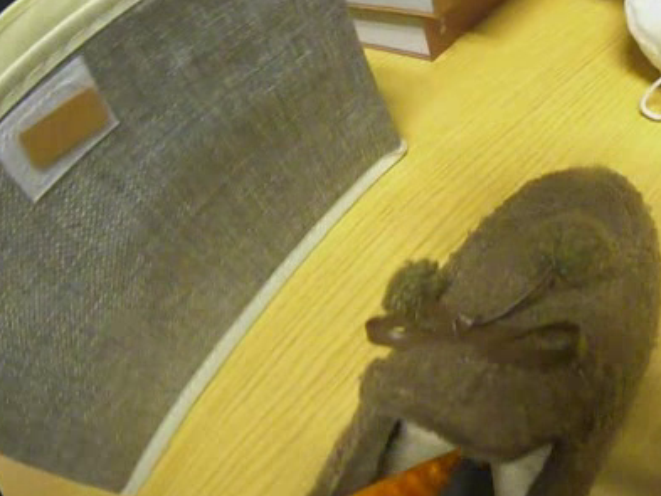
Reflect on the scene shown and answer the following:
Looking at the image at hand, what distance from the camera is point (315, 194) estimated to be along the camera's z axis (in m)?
0.275

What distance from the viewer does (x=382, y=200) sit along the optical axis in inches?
11.55

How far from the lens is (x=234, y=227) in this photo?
0.246m

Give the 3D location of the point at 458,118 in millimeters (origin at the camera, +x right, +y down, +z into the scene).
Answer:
(72, -87, 313)

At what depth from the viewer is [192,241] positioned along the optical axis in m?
0.231

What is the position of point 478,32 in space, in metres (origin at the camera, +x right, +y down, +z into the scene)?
(0.094, -0.180, 0.368)

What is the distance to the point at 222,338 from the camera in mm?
268

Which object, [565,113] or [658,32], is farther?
[565,113]

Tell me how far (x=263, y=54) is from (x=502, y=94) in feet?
0.561

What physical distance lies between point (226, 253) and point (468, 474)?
0.517 ft

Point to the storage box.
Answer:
(133, 231)

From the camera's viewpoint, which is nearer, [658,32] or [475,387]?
[475,387]

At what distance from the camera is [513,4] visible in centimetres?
38.4

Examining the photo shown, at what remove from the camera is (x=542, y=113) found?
0.958ft

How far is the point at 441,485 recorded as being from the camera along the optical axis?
126 mm

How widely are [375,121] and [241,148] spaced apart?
0.086 metres

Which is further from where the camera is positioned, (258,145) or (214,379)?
(214,379)

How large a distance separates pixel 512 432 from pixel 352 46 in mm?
196
